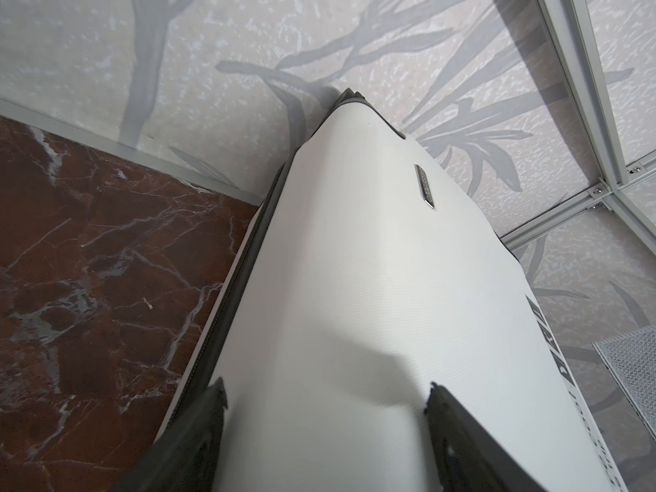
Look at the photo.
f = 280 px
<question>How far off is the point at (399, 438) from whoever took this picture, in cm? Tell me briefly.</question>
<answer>The estimated depth of the point at (399, 438) from the camera is 8.8 cm.</answer>
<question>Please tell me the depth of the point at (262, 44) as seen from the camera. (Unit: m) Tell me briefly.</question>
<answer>The point at (262, 44) appears at a camera distance of 0.290 m.</answer>
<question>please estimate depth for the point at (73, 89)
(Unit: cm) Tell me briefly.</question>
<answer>The range from the camera to the point at (73, 89) is 28.5 cm.</answer>
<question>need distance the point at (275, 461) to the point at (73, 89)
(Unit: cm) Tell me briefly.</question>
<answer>Between the point at (275, 461) and the point at (73, 89), the distance is 38.5 cm.</answer>
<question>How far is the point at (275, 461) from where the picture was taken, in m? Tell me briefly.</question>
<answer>The point at (275, 461) lies at roughly 0.080 m from the camera.</answer>
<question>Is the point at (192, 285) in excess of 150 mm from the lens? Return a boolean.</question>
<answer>true</answer>
